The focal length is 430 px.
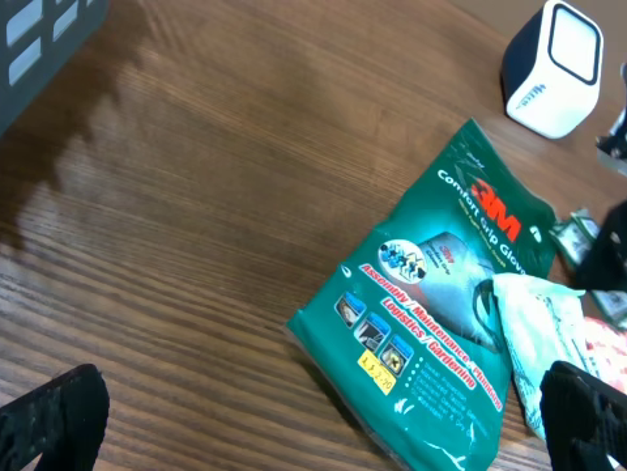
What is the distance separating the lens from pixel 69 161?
0.783 ft

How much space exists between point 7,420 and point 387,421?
17.4 centimetres

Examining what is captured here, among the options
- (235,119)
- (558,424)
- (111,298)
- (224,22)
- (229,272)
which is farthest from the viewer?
(224,22)

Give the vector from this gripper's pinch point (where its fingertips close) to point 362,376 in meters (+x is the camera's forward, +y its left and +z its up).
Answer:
(0.115, -0.022, -0.036)

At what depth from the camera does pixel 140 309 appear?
0.707 ft

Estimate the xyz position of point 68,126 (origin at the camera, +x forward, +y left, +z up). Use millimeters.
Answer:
(249, 142, 63)

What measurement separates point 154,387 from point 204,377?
0.023 metres

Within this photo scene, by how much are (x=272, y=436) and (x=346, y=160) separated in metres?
0.203

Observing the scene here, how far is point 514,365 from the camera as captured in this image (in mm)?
277

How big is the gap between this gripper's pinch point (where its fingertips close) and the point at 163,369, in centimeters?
13.7

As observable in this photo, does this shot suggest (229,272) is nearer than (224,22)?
Yes

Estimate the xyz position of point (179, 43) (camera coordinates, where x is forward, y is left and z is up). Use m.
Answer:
(0.318, 0.100, 0.143)

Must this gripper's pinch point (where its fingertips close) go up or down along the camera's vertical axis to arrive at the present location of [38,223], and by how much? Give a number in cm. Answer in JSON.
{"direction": "up", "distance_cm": 4.0}

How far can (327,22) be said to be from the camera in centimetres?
41.5

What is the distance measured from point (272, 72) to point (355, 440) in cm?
27.6

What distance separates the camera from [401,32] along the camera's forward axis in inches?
18.37

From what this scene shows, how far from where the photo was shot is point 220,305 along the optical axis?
23.3 centimetres

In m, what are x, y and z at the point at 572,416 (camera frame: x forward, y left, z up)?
(0.080, -0.051, -0.035)

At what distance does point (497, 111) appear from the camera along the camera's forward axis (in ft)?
1.532

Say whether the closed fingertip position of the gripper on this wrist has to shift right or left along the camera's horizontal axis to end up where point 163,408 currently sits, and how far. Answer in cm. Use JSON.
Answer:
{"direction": "left", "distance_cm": 7.1}

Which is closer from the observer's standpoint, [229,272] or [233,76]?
[229,272]

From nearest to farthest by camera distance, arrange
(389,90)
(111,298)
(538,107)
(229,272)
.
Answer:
(111,298) < (229,272) < (389,90) < (538,107)

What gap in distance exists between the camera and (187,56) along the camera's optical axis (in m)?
0.315

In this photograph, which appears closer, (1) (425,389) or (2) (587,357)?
(1) (425,389)

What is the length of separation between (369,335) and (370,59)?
0.297 metres

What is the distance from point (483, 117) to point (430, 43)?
0.356ft

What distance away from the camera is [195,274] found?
0.236 m
